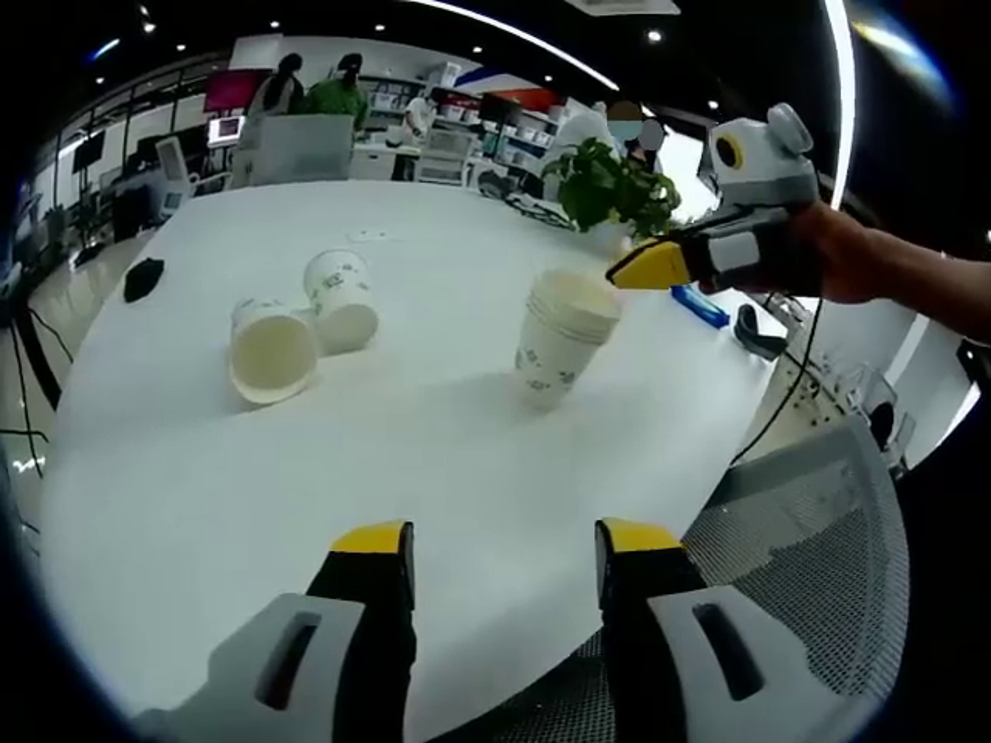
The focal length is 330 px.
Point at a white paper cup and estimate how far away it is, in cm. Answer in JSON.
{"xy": [573, 313], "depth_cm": 22.4}
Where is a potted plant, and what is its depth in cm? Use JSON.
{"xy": [604, 189], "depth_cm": 67.0}
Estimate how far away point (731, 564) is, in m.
0.199
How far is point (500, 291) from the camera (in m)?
0.461
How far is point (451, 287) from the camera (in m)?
0.433
